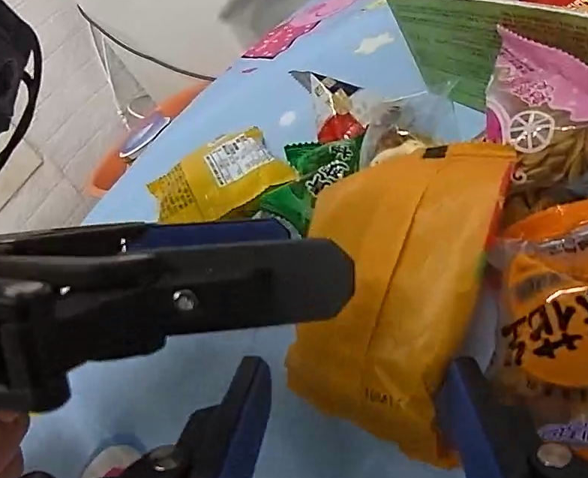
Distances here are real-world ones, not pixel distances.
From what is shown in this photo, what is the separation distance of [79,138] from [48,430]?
87.7 centimetres

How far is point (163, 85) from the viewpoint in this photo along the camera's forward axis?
915 millimetres

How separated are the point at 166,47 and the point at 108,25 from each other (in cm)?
17.4

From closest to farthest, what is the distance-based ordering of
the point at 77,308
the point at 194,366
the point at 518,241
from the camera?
the point at 77,308
the point at 518,241
the point at 194,366

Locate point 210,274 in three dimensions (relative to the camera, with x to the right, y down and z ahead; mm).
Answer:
(-17, 7, 93)

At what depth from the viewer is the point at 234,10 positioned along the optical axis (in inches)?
25.90

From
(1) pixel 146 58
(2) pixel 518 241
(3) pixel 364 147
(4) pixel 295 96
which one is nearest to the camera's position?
(2) pixel 518 241

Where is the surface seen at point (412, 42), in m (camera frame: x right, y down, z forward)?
(0.063, -0.110, 0.233)

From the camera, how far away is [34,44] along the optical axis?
15.1 cm

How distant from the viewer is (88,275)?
3.28 inches

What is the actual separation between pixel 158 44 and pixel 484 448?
2.898 ft

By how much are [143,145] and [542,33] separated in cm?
71.3

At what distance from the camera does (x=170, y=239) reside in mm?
159

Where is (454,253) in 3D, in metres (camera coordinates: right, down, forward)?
(0.041, 0.004, 0.114)

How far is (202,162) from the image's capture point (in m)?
0.268

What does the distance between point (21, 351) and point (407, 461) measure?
11.4 centimetres

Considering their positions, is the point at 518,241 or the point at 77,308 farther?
the point at 518,241

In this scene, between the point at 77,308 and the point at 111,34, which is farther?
the point at 111,34

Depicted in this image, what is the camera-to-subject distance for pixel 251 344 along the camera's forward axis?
0.200 metres

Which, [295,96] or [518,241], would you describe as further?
[295,96]

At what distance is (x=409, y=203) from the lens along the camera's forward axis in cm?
12.7

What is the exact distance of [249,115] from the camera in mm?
385

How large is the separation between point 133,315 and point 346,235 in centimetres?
7.5
